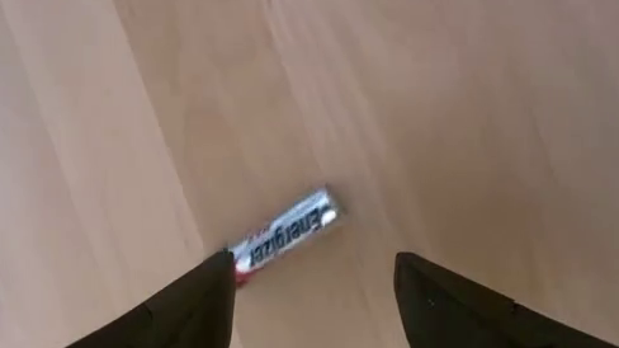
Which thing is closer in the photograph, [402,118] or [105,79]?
[402,118]

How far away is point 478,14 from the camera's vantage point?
0.387ft

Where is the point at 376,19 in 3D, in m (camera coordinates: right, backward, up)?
(0.019, -0.125, 0.045)

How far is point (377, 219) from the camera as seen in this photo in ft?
0.419

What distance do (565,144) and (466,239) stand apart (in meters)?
0.036

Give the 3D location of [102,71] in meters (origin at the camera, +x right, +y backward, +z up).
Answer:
(-0.077, -0.150, 0.038)

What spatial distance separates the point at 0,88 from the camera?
6.44 inches

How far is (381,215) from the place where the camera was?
5.01 inches

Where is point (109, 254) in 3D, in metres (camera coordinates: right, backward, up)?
(-0.078, -0.154, -0.031)

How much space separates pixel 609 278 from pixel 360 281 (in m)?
0.067

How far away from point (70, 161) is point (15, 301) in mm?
71

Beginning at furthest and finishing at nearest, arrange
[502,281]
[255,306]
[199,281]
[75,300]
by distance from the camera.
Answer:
[75,300] > [255,306] > [502,281] > [199,281]

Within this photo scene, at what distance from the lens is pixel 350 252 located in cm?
13.0

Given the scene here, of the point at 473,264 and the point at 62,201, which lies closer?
the point at 473,264

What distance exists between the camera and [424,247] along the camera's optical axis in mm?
124

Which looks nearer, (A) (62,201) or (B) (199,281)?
(B) (199,281)

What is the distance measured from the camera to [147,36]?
14.5cm

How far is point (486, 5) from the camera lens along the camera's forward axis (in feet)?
0.384

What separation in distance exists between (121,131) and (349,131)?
85mm

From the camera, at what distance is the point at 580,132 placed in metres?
0.113

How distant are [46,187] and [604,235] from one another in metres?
0.192

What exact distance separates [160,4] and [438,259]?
125mm

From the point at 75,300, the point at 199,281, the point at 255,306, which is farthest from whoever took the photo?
the point at 75,300
